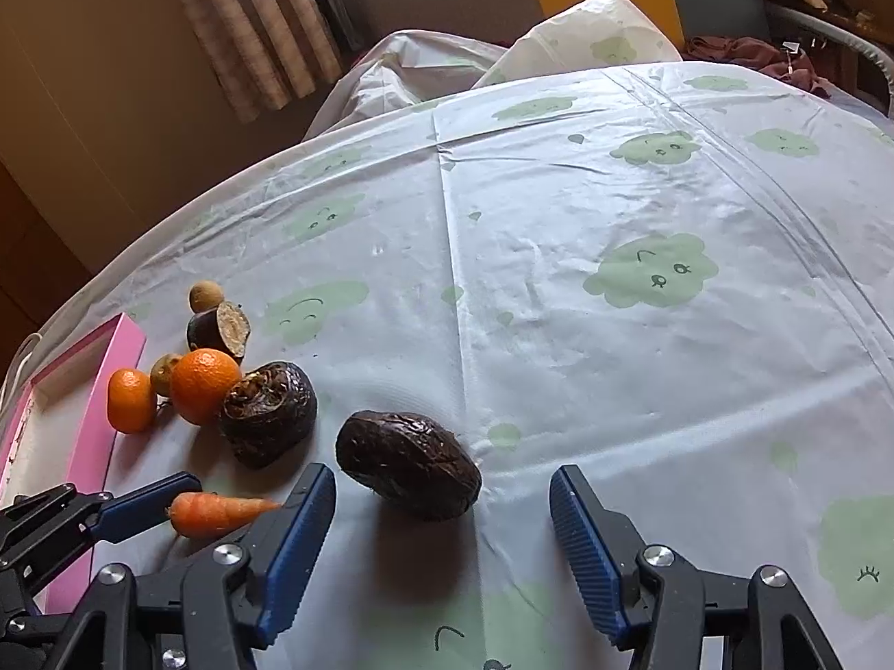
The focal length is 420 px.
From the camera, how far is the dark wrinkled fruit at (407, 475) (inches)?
4.5in.
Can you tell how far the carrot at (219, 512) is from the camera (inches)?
5.6in.
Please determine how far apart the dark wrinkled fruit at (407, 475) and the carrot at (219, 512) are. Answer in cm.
8.8cm.
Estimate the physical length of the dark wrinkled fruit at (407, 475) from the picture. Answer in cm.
4.5cm.
